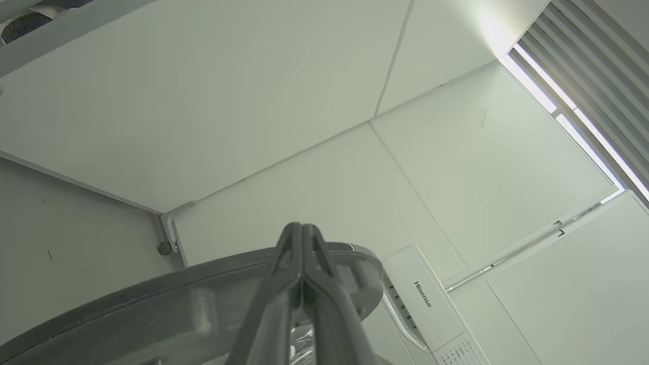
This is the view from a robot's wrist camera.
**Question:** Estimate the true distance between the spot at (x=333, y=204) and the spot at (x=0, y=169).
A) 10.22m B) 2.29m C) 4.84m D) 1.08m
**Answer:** D

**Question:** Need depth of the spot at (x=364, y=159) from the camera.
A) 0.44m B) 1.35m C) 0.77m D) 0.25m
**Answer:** B

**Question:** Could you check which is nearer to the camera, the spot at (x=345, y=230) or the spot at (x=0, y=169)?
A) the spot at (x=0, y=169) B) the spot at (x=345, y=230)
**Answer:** A

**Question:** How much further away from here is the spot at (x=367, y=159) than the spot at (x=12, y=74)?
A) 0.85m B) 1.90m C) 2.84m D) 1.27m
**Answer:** A

